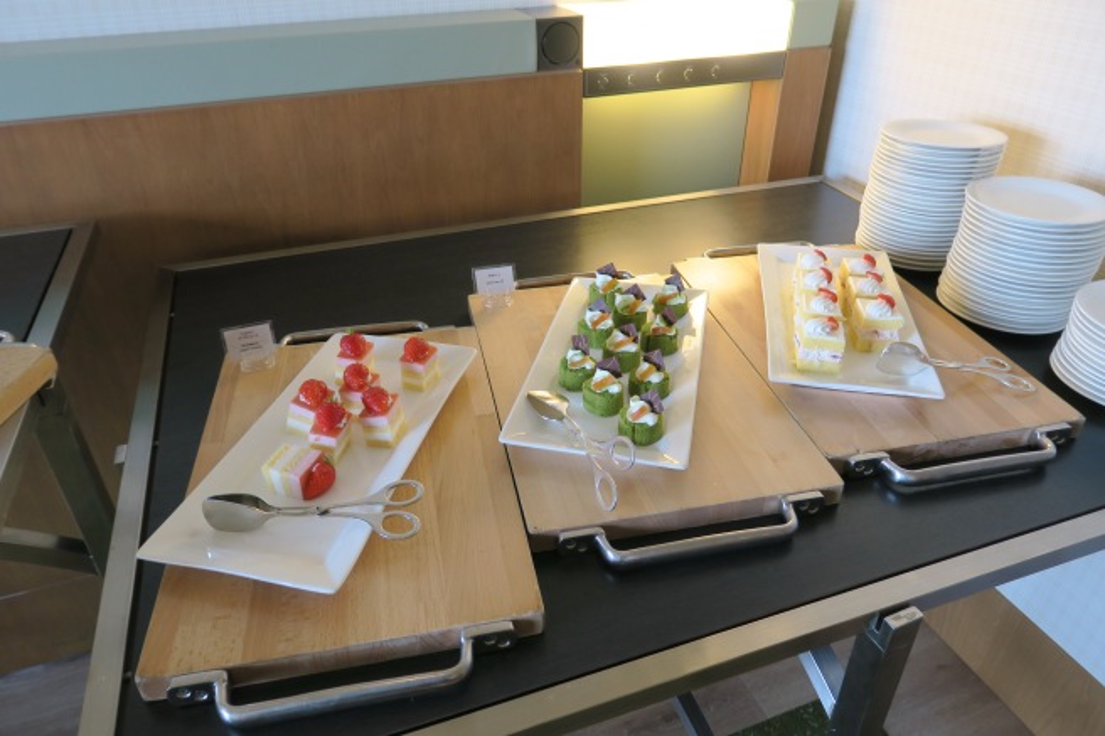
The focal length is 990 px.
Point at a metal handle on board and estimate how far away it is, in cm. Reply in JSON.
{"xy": [342, 693], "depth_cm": 81.2}
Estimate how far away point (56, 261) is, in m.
1.33
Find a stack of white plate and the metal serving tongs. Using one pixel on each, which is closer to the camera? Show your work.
Stack of white plate: pixel (923, 187), depth ≈ 138.3 cm
Metal serving tongs: pixel (371, 514), depth ≈ 92.3 cm
Comparison: 92.3 < 138.3
Closer to the camera: metal serving tongs
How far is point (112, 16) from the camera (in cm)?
141.3
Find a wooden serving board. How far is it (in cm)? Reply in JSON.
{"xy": [381, 578], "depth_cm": 88.8}
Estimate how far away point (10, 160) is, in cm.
135.5
